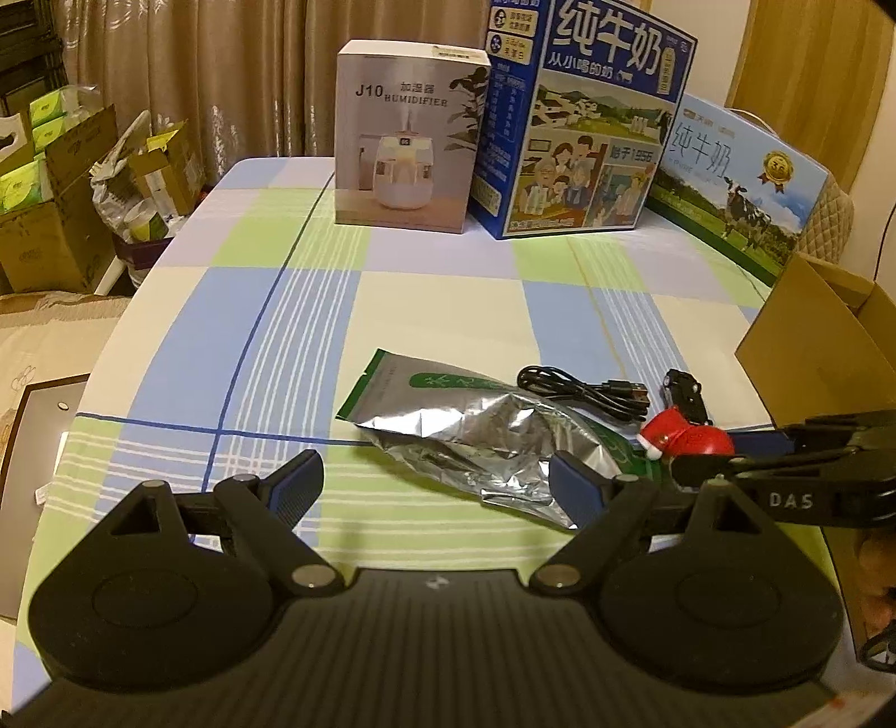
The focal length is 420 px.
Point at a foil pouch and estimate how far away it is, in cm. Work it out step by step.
Pixel: (462, 428)
Opposite edges: (470, 492), (513, 386)
Apparent span = sqrt((513 - 470)^2 + (492 - 386)^2) = 114 px
Physical span: about 6.2 cm
Distance = focal length * physical span / apparent span = 420 * 6.2 / 114 = 22.8 cm
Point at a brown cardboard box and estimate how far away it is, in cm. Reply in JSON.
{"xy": [169, 173], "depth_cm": 70.2}
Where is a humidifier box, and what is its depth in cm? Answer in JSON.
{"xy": [409, 102], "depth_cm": 31.7}
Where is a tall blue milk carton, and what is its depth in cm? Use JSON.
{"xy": [586, 87], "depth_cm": 31.7}
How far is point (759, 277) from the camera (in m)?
0.47
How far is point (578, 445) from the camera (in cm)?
21.4
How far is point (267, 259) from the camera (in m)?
0.35
